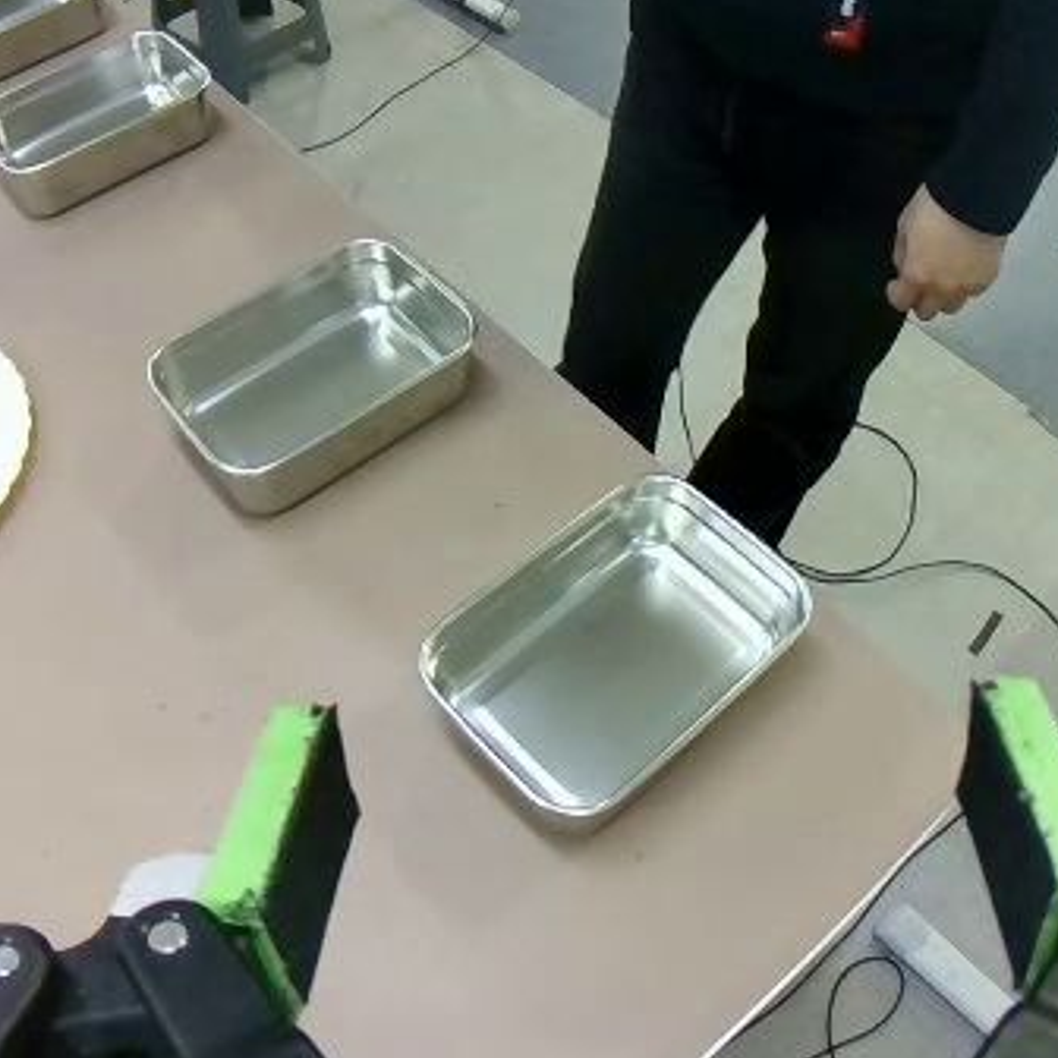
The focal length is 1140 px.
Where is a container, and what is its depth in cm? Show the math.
Pixel: (584, 669)
Endpoints: (487, 756), (742, 526)
Apparent size = sqrt((742 - 487)^2 + (756 - 526)^2) = 343 px
Physical size: about 18.3 cm
Distance = focal length * physical size / apparent size = 1140 * 18.3 / 343 = 60.8 cm
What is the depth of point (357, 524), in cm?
65.5
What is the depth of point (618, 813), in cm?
55.1
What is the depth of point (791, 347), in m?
1.160
